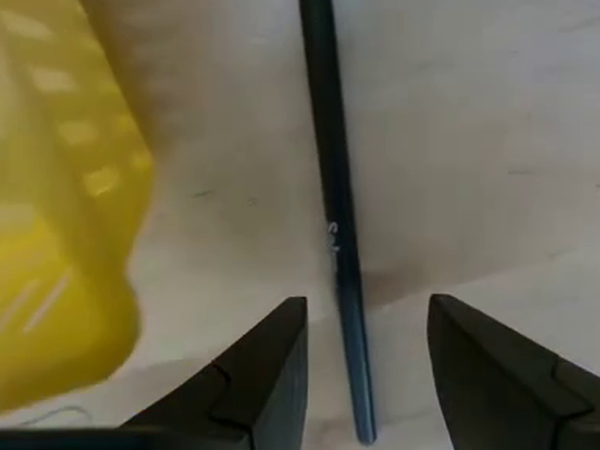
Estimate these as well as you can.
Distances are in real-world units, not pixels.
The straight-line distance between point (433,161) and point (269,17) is 5 cm.
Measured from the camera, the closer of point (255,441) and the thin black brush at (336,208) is point (255,441).
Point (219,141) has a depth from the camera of 12 cm.
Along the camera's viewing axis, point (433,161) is 12 cm out.
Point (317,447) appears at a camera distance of 14 cm.
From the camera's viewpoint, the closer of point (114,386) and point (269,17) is point (269,17).
